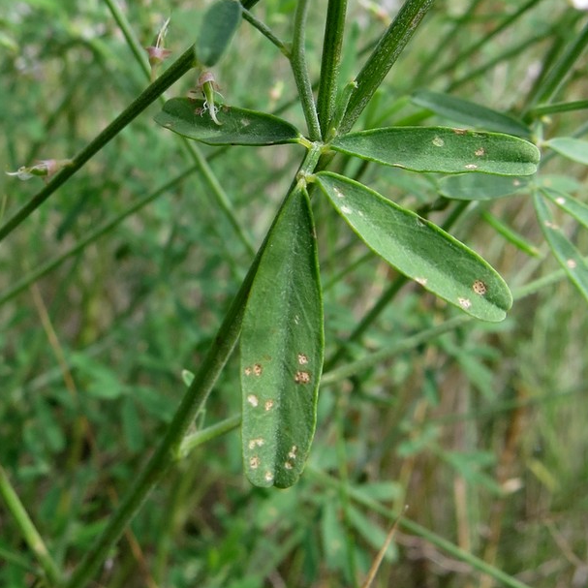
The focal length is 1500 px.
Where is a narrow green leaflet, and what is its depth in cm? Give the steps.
Location: (283, 351)
Edge pixels: (269, 485), (299, 183)
Size in the image = sqrt((299 - 269)**2 + (485 - 183)**2) = 303 px
True size ~ 3.0 cm
Distance from the camera = focal length * true size / size in the image = 1500 * 3.0 / 303 = 14.9 cm
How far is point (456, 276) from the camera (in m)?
0.151
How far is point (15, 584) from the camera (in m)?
0.270
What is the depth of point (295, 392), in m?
0.145
